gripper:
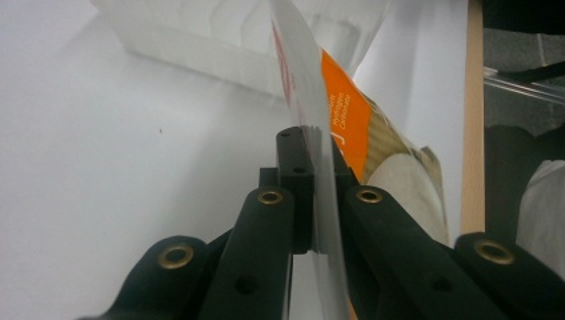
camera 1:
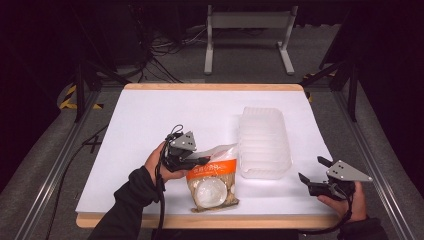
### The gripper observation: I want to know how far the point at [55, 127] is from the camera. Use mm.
227 millimeters.

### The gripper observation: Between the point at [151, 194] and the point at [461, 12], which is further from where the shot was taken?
The point at [461, 12].

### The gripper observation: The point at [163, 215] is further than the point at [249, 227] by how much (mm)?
131 millimeters.

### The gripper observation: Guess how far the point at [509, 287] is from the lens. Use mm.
52 millimeters.

